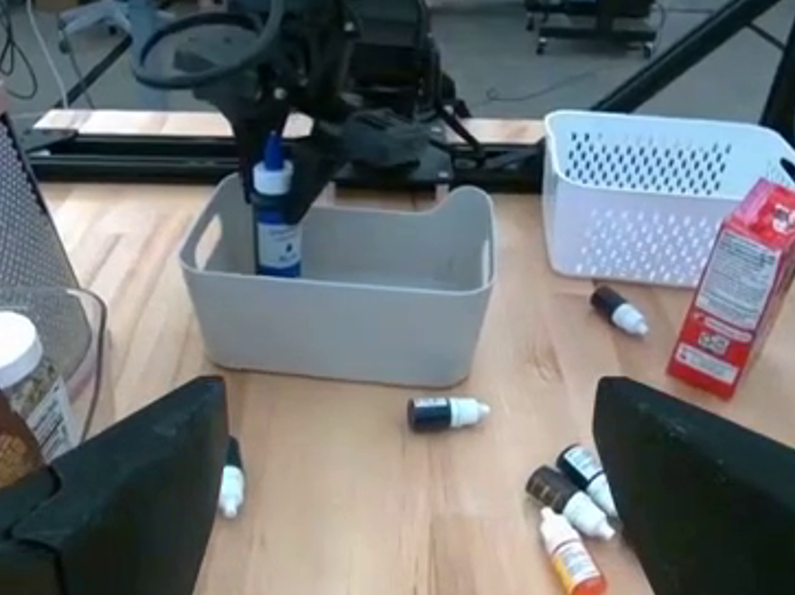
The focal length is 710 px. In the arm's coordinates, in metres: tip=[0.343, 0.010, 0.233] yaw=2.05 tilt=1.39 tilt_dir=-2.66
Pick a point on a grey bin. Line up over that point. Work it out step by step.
Grey bin: at (342, 307)
Spot straight below the gripper: below the image
Error right in the image ≈ -0.016 m
Error up in the image ≈ 0.264 m
Image right, in the arm's axes = (cos(yaw), sin(yaw)) = (cos(2.05), sin(2.05)) = (-0.461, 0.887)
Image up, in the arm's axes = (-sin(yaw), cos(yaw)) = (-0.887, -0.461)
Move = error right × image right + error up × image up = -0.016 × (-0.461, 0.887) + 0.264 × (-0.887, -0.461) = (-0.227, -0.136) m
New position = tip + move = (0.343, 0.010) + (-0.227, -0.136) = (0.116, -0.126) m
Distance to move = √((-0.227)² + (-0.136)²) = 0.265 m
Lined up already (within 0.02 m)? 0.265 ≥ 0.02, so no
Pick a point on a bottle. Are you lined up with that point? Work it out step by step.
Bottle: at (277, 226)
Spot straight below the gripper: below the image
Error right in the image ≈ -0.061 m
Error up in the image ≈ 0.337 m
Image right, in the arm's axes = (cos(yaw), sin(yaw)) = (cos(2.05), sin(2.05)) = (-0.461, 0.887)
Image up, in the arm's axes = (-sin(yaw), cos(yaw)) = (-0.887, -0.461)
Move = error right × image right + error up × image up = -0.061 × (-0.461, 0.887) + 0.337 × (-0.887, -0.461) = (-0.271, -0.209) m
New position = tip + move = (0.343, 0.010) + (-0.271, -0.209) = (0.072, -0.199) m
Distance to move = √((-0.271)² + (-0.209)²) = 0.342 m
Lined up (within 0.02 m)? 0.342 ≥ 0.02, so no
